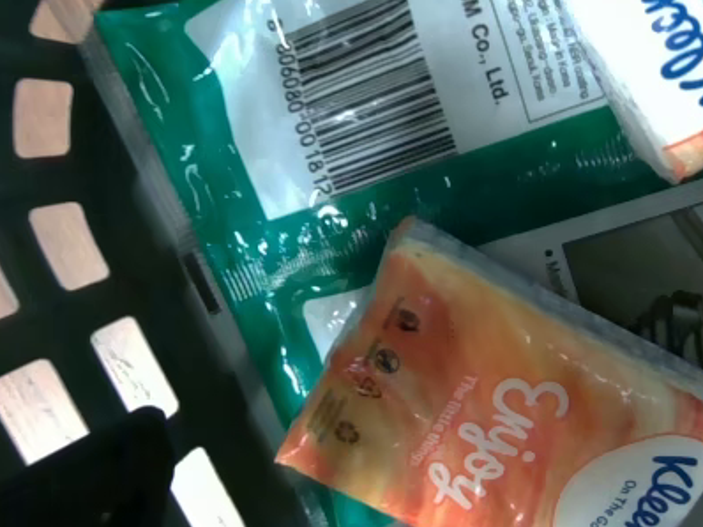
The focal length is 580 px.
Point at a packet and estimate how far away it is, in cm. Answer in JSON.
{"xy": [513, 425], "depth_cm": 10.3}
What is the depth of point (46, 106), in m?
0.119
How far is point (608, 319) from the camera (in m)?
0.124
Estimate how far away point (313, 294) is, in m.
0.133
